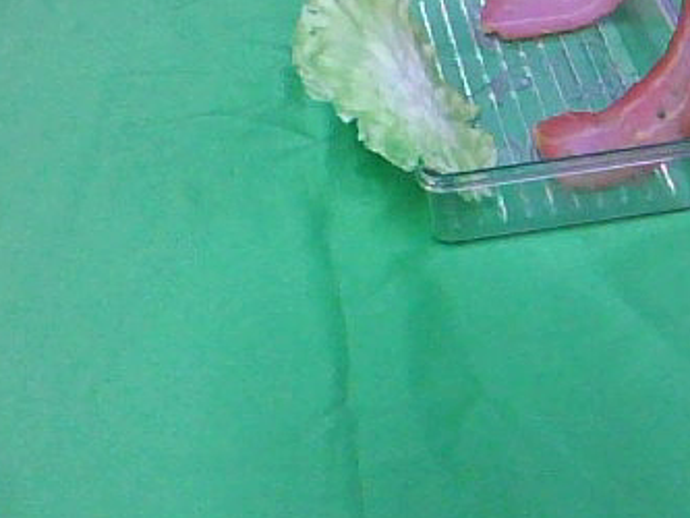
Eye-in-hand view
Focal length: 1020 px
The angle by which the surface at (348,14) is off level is 37 deg.
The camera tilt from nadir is 37 deg.
